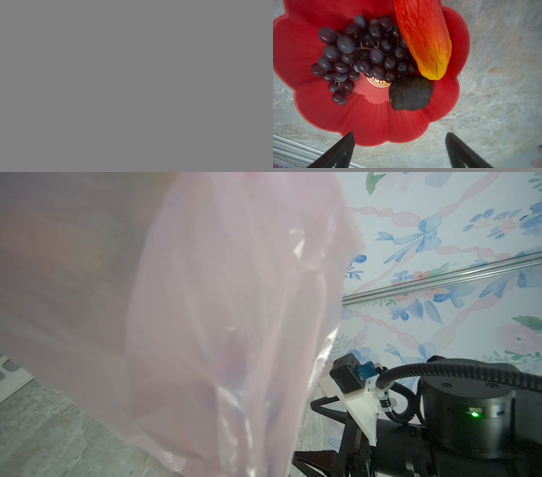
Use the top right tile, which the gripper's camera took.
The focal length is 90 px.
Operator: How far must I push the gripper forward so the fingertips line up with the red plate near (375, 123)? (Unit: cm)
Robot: 7.8 centimeters
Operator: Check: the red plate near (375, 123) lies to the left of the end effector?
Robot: yes
